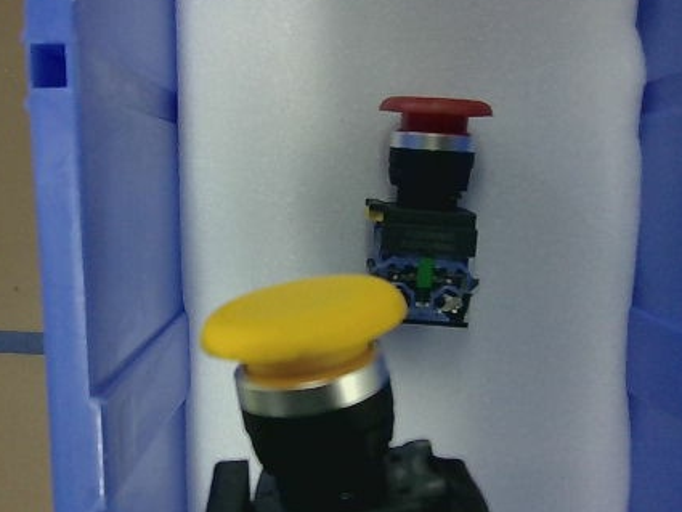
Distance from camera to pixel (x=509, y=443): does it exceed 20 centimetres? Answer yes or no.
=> yes
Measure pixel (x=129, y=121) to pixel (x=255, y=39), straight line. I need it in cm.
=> 7.7 centimetres
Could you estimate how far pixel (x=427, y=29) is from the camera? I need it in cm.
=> 27.6 centimetres
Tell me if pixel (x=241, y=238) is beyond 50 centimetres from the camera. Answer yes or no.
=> no
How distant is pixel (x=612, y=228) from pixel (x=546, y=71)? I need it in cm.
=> 6.4 centimetres
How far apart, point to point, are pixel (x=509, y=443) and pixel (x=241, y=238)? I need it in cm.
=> 13.0 centimetres
